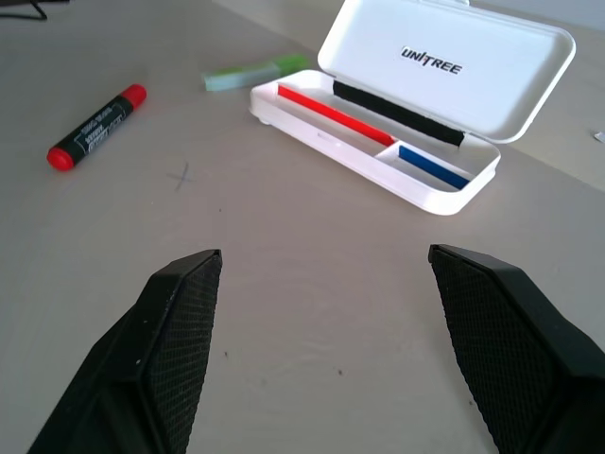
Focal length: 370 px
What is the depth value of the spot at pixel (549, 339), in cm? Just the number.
6.0

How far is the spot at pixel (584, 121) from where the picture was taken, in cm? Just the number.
32.6

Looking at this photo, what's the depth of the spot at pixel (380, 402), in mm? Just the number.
163

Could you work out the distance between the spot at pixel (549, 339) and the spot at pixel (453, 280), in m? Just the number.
0.031

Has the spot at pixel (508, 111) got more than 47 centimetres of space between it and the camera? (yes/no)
No

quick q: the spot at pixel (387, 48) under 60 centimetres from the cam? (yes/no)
Yes

